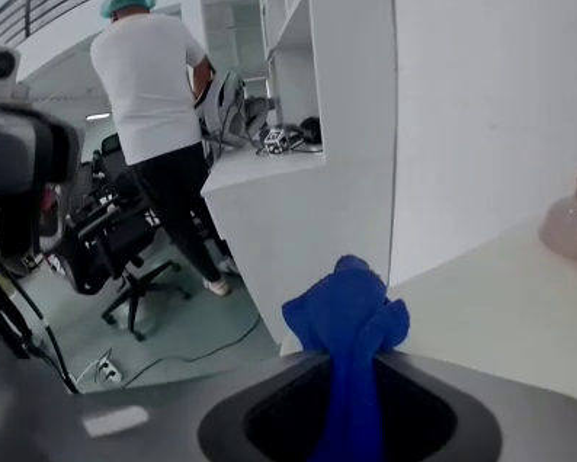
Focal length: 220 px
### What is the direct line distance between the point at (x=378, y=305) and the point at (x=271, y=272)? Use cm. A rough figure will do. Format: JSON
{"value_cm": 69}

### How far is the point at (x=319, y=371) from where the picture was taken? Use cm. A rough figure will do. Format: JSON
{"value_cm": 9}

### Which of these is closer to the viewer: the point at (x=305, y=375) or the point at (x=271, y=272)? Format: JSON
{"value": "point at (x=305, y=375)"}

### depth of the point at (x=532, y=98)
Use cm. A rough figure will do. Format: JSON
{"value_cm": 19}

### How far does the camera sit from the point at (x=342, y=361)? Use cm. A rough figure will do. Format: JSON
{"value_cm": 9}

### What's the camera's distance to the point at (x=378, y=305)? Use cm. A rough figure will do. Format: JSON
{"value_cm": 10}

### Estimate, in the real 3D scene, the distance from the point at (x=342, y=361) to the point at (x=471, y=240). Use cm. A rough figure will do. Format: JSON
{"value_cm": 52}

